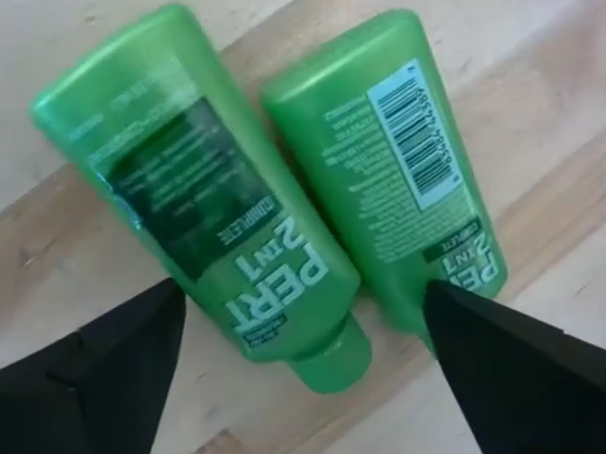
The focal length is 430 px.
Prompt: Please report the up or down distance, in the wrist camera image, between the gripper's pointing line and the green bottle at (146, 115).
Options: down: 5cm | up: 5cm
Response: up: 5cm

Prompt: So is the green bottle at (146, 115) left of the fingers, or right of them?
Options: right | left
Response: left

